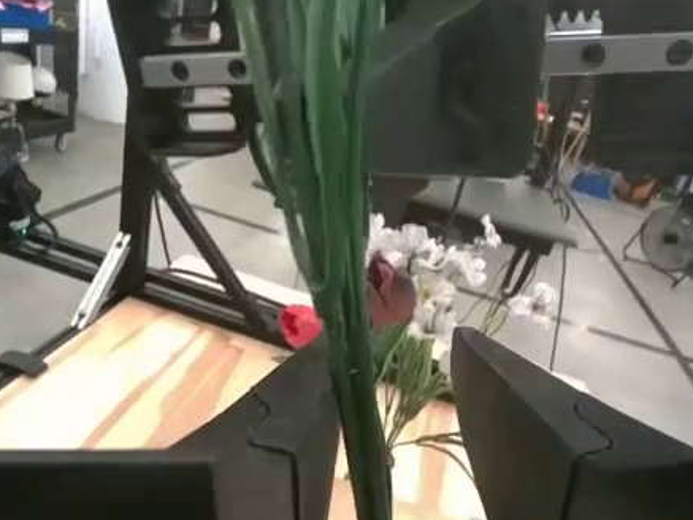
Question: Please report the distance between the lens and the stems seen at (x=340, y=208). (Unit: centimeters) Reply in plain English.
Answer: In this image, the depth of the stems seen at (x=340, y=208) is roughly 8.4 cm.

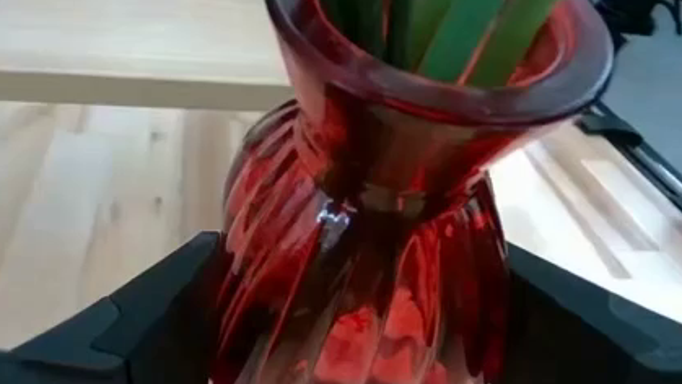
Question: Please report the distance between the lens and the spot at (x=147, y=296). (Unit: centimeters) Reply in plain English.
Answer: In this image, the depth of the spot at (x=147, y=296) is roughly 7.3 cm.

